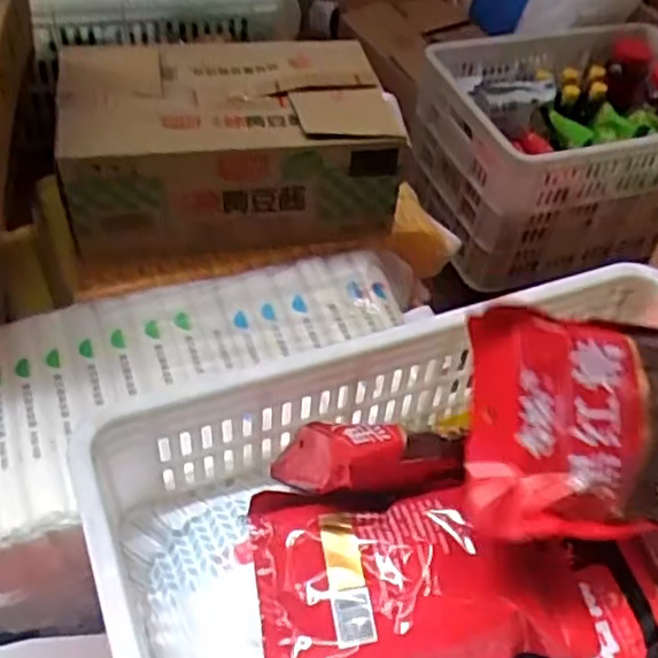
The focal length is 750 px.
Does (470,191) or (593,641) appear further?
(470,191)

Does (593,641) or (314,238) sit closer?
(593,641)

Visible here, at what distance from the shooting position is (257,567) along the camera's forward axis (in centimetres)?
52.8

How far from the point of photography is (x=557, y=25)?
5.670 feet

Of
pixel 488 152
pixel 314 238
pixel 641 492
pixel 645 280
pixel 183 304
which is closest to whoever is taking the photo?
pixel 641 492

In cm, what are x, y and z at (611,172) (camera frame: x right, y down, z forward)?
(49.8, -27.5, 132.3)

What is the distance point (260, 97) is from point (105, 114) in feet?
0.609

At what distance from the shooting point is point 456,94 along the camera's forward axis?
137.1cm

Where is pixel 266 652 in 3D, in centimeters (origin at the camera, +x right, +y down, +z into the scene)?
(-4.2, 21.8, 49.4)

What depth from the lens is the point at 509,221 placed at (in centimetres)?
128.1

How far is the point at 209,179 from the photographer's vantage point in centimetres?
86.2

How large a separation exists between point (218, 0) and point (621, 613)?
0.903 meters

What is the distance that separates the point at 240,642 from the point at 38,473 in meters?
0.322

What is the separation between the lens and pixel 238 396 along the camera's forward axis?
0.552 m

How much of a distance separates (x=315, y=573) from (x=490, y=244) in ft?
3.103

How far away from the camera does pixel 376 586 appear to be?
0.510m

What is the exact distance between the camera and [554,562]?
53.3cm

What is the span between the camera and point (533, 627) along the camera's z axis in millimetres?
502

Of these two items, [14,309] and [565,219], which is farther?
[565,219]

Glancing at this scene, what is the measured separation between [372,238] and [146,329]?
0.314m

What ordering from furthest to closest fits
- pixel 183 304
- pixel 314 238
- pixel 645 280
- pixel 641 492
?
pixel 314 238, pixel 183 304, pixel 645 280, pixel 641 492

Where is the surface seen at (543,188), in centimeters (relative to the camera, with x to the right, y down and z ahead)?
(35.8, -23.3, 125.0)

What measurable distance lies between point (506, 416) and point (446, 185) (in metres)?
1.005
